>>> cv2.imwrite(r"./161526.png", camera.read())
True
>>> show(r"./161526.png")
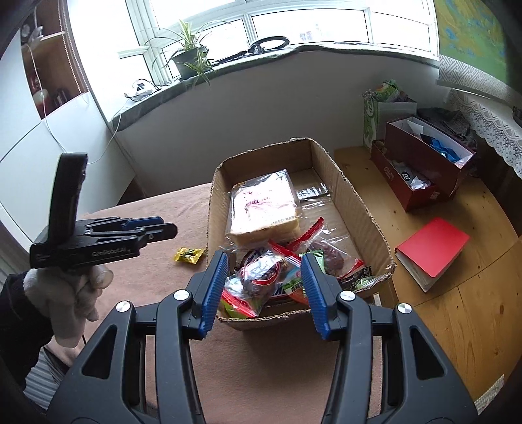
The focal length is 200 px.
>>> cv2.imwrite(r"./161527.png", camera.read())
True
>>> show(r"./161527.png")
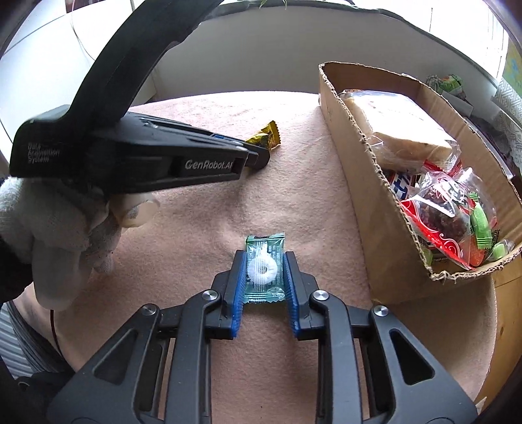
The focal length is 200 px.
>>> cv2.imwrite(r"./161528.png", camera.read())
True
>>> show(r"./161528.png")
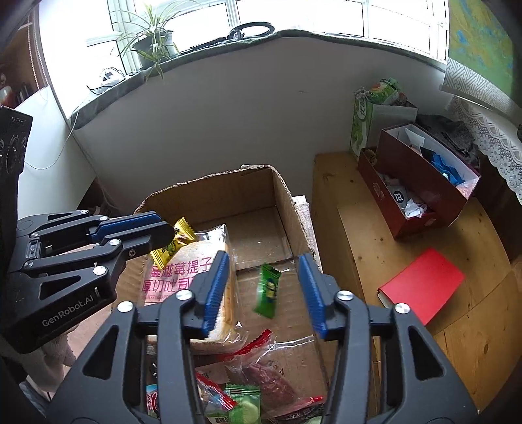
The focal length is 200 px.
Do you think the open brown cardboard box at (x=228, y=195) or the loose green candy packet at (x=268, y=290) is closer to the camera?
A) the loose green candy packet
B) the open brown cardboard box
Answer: A
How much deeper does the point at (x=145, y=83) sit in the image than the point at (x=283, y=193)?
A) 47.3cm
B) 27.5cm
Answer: B
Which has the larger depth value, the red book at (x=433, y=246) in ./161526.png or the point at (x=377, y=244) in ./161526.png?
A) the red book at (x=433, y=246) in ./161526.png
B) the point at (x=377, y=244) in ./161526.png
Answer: A
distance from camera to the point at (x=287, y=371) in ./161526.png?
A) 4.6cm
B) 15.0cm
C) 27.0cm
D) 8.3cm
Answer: B
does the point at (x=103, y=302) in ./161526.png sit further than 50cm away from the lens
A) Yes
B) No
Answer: B
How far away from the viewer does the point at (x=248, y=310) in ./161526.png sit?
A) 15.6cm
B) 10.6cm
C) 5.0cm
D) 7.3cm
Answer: A
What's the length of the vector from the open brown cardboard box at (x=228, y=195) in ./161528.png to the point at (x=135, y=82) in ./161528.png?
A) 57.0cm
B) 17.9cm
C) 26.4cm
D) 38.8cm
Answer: A
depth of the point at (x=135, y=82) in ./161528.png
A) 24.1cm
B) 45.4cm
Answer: B
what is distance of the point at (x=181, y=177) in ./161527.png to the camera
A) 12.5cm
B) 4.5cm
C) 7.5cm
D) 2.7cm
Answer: C
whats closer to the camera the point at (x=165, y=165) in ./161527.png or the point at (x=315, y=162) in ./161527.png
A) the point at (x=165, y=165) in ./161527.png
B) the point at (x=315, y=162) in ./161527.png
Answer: A
